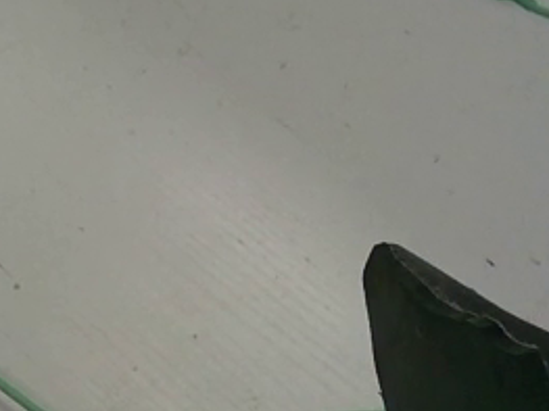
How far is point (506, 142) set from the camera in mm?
396

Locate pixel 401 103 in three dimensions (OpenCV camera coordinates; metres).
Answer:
(0.059, -0.048, 0.391)

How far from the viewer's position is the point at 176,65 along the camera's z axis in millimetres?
370

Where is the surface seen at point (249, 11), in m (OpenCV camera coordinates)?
(-0.013, -0.093, 0.391)

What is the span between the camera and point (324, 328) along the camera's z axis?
1.115ft

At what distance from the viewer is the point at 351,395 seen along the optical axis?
332mm

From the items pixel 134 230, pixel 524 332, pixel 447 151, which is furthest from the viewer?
pixel 447 151

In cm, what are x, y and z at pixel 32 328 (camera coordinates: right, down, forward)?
(-9.4, 4.8, 31.1)

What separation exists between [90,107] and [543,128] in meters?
0.215

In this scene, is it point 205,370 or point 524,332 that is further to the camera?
point 205,370

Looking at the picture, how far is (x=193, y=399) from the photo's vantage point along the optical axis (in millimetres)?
316

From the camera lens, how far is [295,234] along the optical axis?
0.353 meters

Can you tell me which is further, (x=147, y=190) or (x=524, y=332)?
(x=147, y=190)

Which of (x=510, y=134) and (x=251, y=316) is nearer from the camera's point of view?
(x=251, y=316)

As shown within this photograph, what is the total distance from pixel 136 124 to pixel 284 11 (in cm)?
9.7

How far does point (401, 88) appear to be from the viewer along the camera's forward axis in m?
0.394

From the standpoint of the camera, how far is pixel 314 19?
0.398m

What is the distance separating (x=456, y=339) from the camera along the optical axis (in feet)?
0.354

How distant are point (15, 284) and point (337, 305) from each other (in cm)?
13.1

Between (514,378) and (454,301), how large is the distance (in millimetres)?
26

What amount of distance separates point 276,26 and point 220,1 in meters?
0.030

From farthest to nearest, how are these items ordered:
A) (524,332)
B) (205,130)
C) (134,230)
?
(205,130) > (134,230) > (524,332)

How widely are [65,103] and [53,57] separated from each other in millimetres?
24
